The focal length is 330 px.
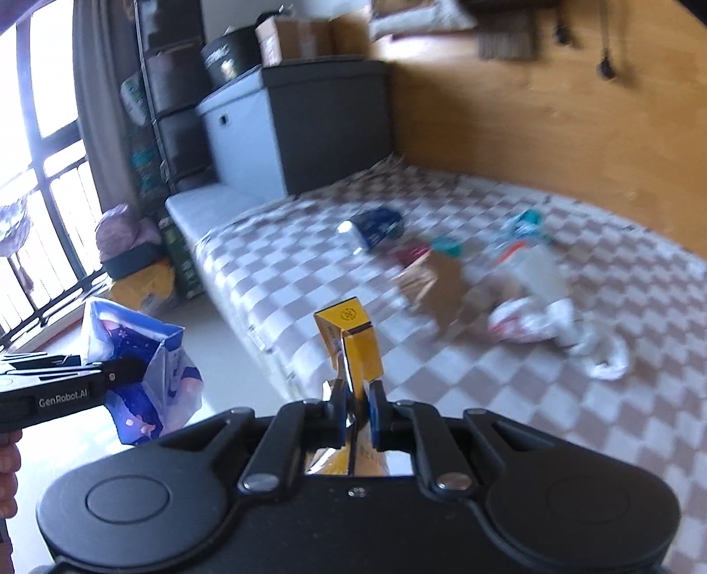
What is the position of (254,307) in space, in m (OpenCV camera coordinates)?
(-0.150, 0.002, 0.447)

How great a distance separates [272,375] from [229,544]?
2.782 feet

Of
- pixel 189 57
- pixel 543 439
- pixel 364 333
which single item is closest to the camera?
pixel 543 439

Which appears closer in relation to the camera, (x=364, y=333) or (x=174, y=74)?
(x=364, y=333)

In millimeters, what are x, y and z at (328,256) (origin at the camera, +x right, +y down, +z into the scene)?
(-54, -81, 537)

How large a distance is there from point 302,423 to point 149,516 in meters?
0.046

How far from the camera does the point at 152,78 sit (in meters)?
0.893

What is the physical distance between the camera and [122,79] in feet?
3.447

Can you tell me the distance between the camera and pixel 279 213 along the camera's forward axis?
70.3cm

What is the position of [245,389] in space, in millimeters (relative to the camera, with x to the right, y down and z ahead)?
(-389, 281, 1036)

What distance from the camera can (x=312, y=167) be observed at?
75.1 cm

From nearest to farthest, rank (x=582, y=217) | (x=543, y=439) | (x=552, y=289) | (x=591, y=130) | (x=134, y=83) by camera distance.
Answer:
(x=543, y=439), (x=552, y=289), (x=591, y=130), (x=582, y=217), (x=134, y=83)

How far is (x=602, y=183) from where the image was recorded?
1.590ft

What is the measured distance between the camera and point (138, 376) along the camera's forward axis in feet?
0.586

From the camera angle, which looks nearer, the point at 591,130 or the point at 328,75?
the point at 591,130

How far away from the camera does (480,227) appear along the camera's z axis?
0.566 m

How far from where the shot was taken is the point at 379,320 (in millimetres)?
394

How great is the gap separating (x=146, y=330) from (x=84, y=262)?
2080mm

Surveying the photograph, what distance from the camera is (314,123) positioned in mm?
698

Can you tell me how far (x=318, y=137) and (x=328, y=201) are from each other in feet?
0.561

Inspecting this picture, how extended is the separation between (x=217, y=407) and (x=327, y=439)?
1047mm

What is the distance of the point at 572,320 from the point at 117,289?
5.373ft

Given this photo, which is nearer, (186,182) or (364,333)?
(364,333)
